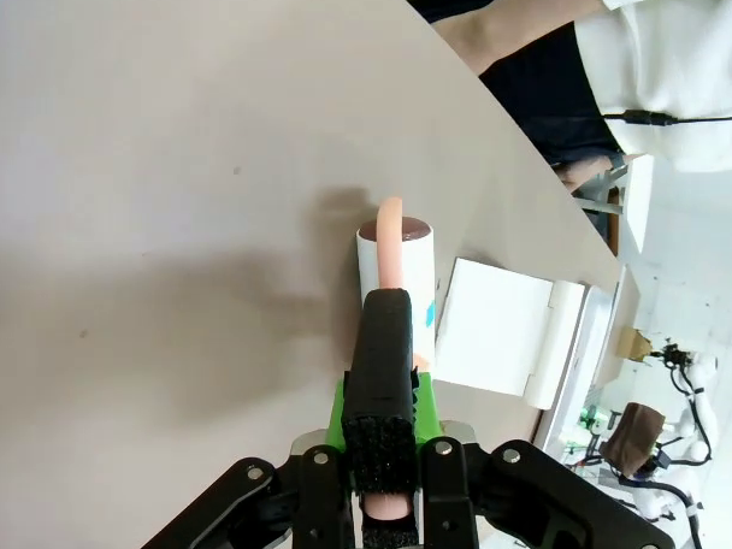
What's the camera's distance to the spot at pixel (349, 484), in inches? 4.1
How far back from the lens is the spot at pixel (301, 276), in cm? 23.1
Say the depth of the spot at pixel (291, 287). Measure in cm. 22.7
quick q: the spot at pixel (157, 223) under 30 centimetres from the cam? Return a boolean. true
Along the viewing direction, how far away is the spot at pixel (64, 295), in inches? 5.5
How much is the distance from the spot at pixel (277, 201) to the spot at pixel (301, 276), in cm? 4.4
